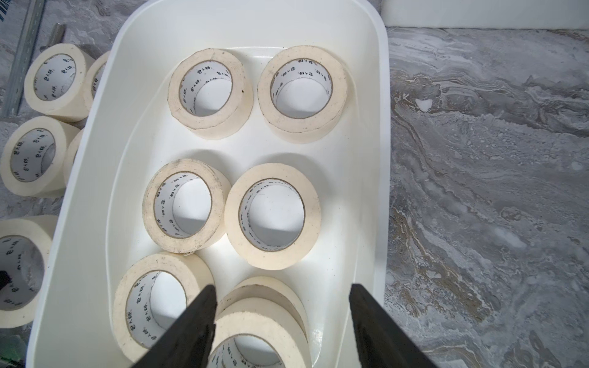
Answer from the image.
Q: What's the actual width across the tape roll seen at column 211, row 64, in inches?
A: 5.0 inches
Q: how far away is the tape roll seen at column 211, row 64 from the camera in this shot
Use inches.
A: 12.1 inches
